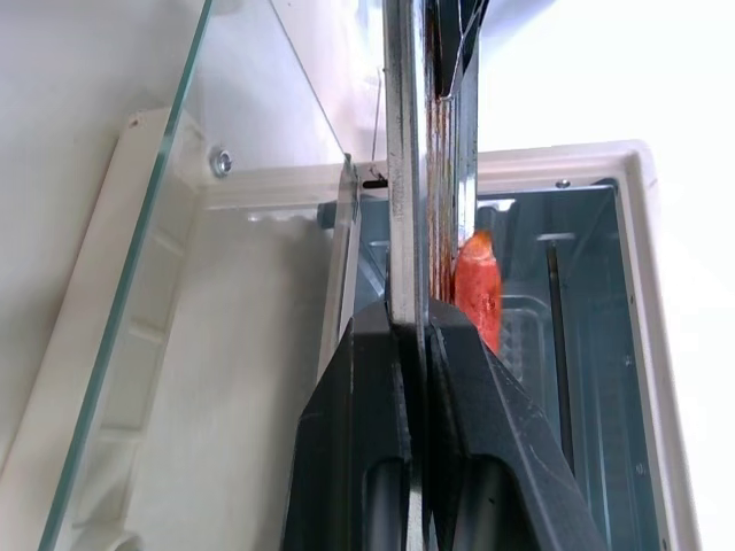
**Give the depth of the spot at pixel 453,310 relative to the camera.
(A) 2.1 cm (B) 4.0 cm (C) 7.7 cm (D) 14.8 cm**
(C)

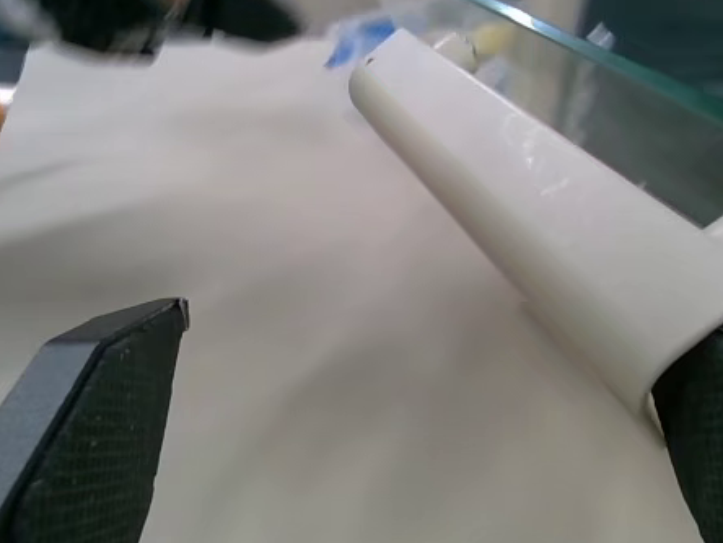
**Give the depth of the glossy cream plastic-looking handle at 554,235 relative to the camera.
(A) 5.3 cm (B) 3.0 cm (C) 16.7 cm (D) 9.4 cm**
(D)

